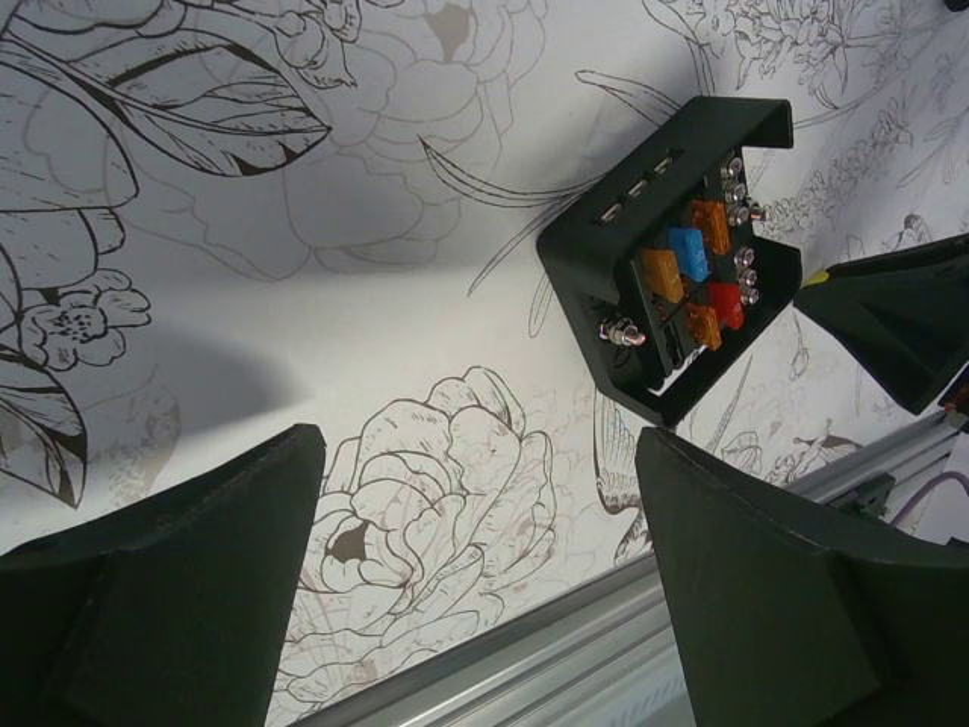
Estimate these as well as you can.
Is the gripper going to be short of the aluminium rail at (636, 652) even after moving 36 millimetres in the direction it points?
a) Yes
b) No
b
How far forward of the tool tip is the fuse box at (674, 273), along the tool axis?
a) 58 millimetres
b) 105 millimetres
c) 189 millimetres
a
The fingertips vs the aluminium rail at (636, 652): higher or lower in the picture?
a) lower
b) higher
b
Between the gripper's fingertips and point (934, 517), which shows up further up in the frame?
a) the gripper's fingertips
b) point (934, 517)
a
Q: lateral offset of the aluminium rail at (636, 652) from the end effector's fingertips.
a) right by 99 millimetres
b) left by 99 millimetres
a
